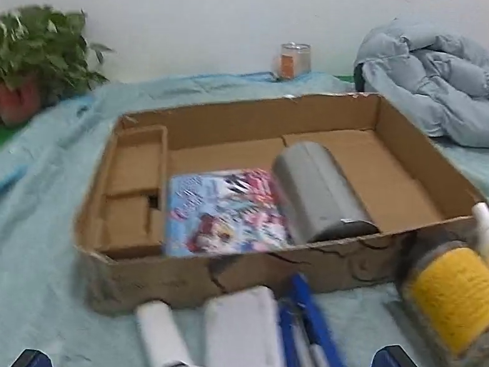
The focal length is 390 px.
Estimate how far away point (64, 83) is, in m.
0.896
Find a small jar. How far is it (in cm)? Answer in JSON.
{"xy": [294, 60], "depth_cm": 95.2}
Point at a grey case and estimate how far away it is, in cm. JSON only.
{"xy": [247, 345], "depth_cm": 32.2}
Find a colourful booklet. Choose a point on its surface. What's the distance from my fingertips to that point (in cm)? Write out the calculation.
Where the fingertips would meet: pixel (209, 336), depth ≈ 13.1 cm
Colourful booklet: pixel (226, 214), depth ≈ 44.2 cm
Ahead = object depth − fingertip depth = 44.2 − 13.1 = 31.1 cm
Right of the fingertips ≈ 1.8 cm
Down from the fingertips ≈ -5.9 cm
Distance = √(ahead² + right² + down²) = √(31.1² + 1.8² + (-5.9)²) = 31.7 cm
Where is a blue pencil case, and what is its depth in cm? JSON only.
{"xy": [313, 336], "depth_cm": 31.6}
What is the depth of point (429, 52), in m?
0.620
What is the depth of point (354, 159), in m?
0.577
